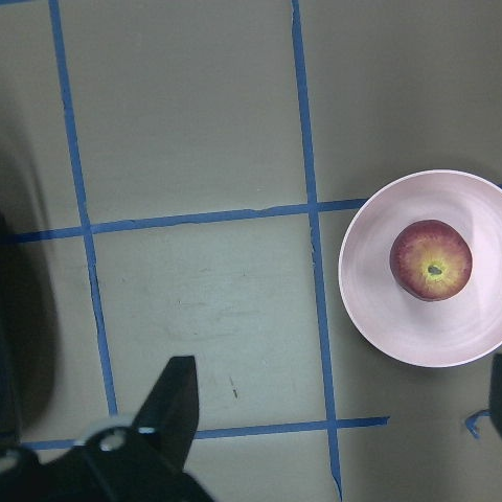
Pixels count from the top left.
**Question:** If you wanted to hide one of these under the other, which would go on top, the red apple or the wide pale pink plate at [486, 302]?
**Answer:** the wide pale pink plate

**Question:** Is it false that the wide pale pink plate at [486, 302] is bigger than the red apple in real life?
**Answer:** no

